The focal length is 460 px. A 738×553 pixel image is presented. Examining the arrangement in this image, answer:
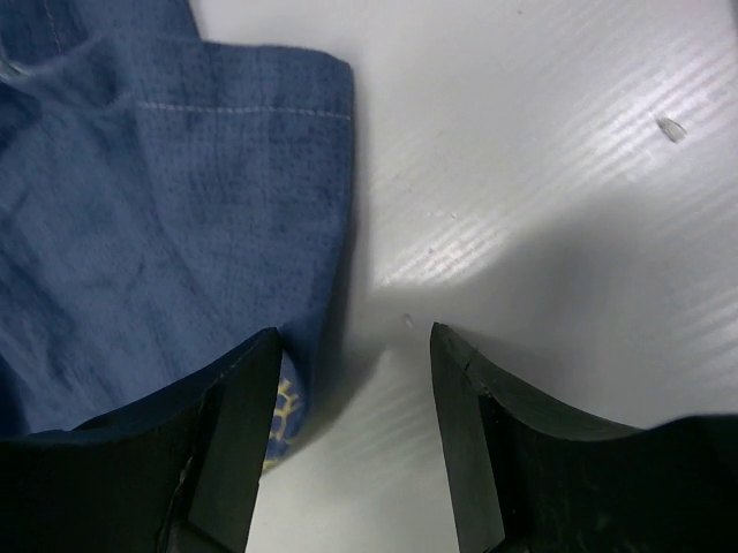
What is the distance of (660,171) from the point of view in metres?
0.116

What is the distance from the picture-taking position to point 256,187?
161mm

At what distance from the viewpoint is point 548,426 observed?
7.0 centimetres

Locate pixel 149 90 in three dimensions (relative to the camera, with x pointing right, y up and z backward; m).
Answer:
(-0.074, 0.064, -0.151)

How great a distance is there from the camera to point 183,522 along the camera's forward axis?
2.95 inches

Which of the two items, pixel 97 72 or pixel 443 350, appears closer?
pixel 443 350

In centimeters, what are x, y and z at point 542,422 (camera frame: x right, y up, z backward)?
(2.8, -2.3, -7.4)

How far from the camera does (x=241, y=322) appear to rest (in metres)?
0.185

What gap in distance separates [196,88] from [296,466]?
146 millimetres

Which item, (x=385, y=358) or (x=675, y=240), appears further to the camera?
(x=385, y=358)

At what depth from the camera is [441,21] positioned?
0.451 feet

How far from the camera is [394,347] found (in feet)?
0.509

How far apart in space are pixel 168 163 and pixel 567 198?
0.131 m

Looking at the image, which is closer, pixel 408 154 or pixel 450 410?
pixel 450 410

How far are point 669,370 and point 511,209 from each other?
61mm

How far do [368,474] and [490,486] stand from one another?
9.7 cm

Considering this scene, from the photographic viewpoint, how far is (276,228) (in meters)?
0.167
